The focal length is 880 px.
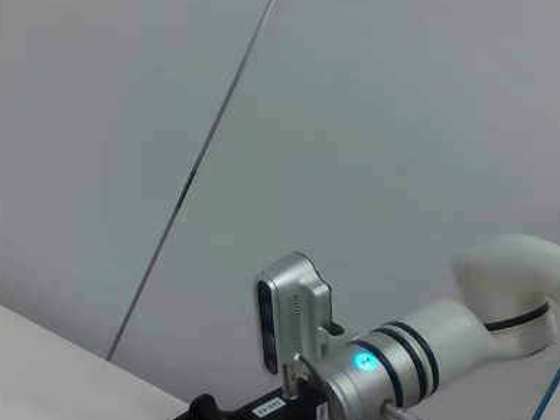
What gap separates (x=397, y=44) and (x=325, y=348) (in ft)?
1.138

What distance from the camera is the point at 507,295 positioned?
607 millimetres

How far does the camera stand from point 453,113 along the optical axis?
2.650 feet

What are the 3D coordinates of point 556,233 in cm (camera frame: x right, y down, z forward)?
(24.1, 2.1, 80.3)

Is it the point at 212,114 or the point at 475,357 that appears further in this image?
the point at 212,114

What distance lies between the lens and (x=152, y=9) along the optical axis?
0.833m

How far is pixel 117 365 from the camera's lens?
84.9cm

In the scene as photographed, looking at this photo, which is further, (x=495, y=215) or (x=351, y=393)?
(x=495, y=215)

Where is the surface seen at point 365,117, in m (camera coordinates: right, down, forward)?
(0.078, -0.084, 0.816)

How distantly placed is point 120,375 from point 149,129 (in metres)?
0.235

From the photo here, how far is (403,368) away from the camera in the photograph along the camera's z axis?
1.845ft

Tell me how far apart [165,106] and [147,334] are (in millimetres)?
221

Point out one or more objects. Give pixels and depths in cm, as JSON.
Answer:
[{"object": "grey panelled wall", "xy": [111, 93], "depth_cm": 83.9}]

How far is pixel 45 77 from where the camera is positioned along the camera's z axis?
2.773 ft

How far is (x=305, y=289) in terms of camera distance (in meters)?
0.561

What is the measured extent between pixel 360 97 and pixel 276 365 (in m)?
0.328

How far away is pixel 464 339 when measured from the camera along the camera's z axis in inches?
23.12

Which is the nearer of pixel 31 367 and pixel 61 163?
pixel 31 367
